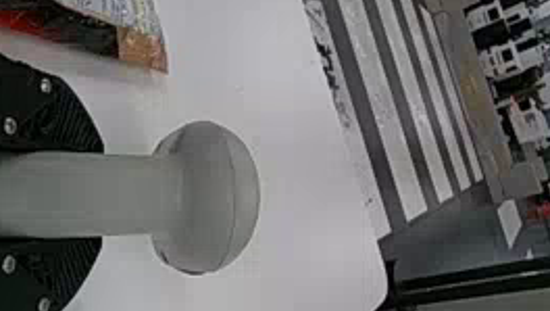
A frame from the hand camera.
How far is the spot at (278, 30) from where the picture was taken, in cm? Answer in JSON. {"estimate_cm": 55.5}
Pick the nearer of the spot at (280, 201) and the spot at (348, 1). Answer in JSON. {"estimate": "spot at (280, 201)"}
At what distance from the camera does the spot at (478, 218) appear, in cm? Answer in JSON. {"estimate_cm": 499.4}
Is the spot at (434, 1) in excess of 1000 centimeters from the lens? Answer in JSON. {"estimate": false}
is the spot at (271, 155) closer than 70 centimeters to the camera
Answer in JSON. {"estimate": true}
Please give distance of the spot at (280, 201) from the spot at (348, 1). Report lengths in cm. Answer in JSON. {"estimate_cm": 326.5}
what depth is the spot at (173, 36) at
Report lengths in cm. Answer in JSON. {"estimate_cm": 38.9}
